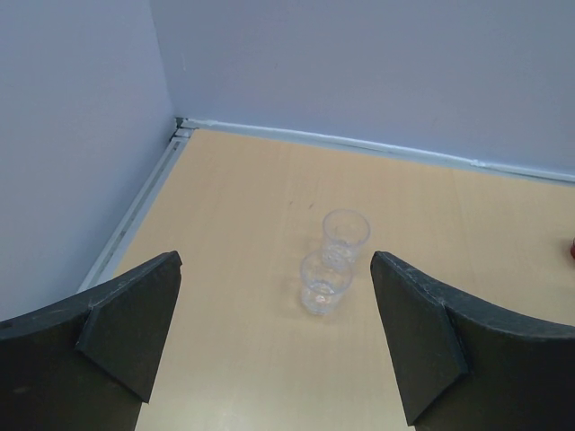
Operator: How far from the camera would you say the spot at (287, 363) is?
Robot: Roughly 414 millimetres from the viewpoint.
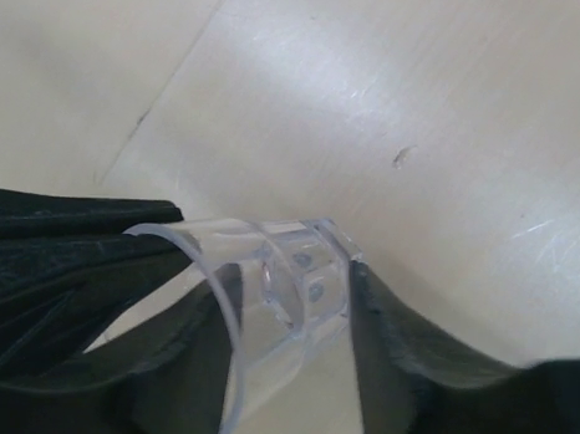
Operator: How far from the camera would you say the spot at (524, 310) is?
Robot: Roughly 232 millimetres from the viewpoint.
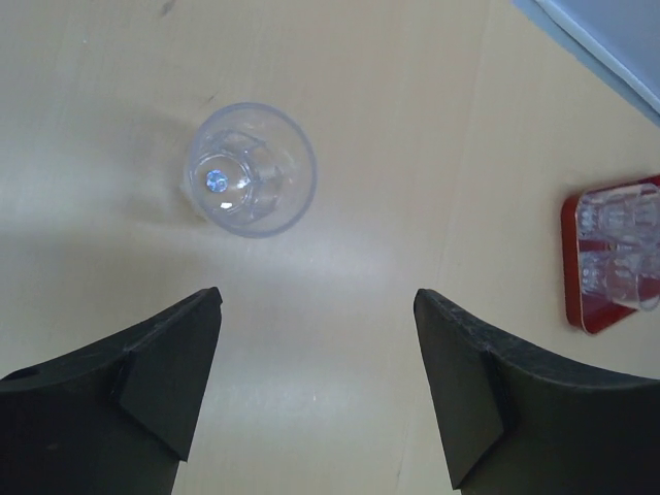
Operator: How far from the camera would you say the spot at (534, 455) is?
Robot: Roughly 66 millimetres from the viewpoint.
